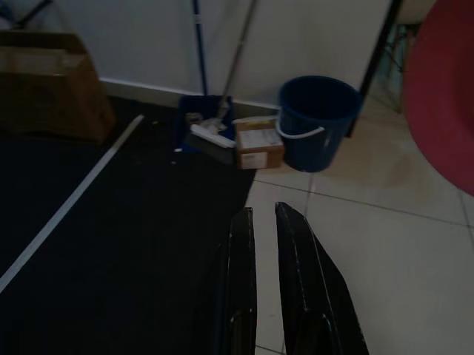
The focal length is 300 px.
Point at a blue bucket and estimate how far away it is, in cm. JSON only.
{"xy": [318, 137], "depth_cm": 104.0}
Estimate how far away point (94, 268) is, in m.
0.931
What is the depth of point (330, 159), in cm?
116.8
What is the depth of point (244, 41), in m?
1.134
